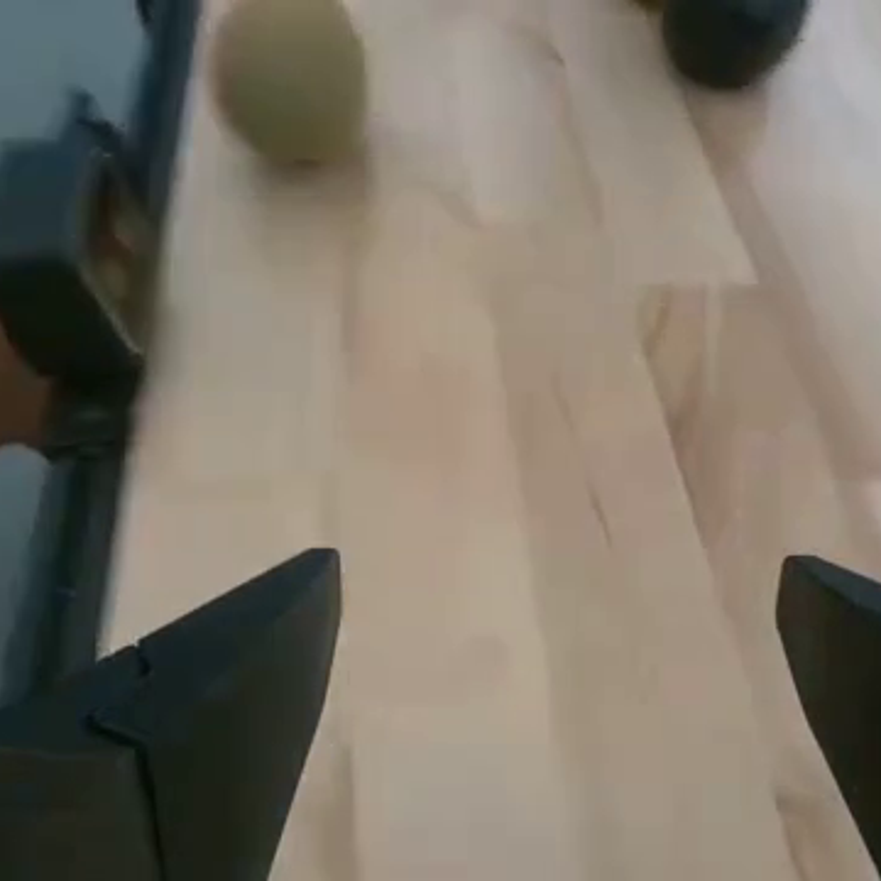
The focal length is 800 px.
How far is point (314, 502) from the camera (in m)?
0.21
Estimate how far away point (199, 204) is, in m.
0.27
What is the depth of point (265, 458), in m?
0.22
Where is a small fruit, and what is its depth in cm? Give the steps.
Location: (287, 72)
Edge pixels: (214, 81), (363, 81)
Apparent size = 363 - 214 = 149 px
Physical size ≈ 4.8 cm
Depth = focal length · physical size / apparent size = 800 · 4.8 / 149 = 25.8 cm
